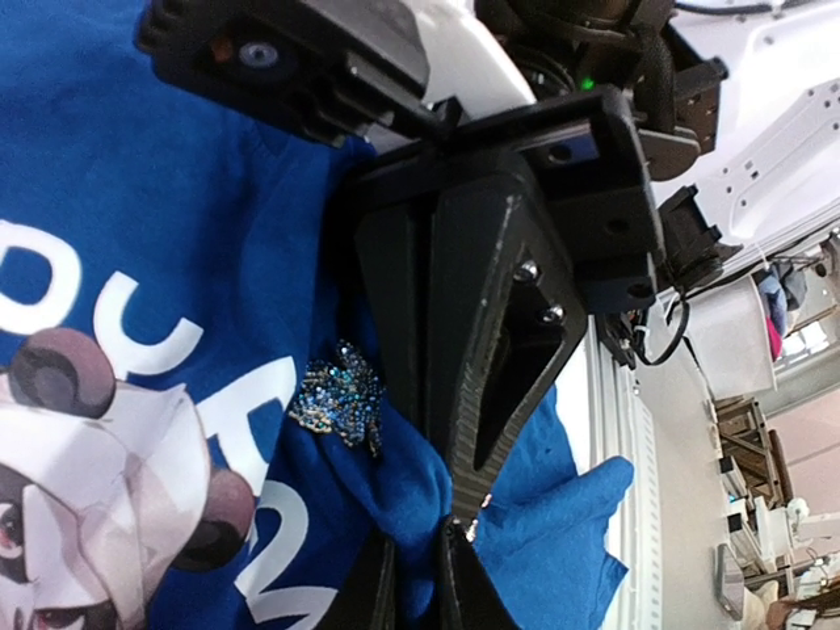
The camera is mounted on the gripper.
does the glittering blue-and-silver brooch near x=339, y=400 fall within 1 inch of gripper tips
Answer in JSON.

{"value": false}

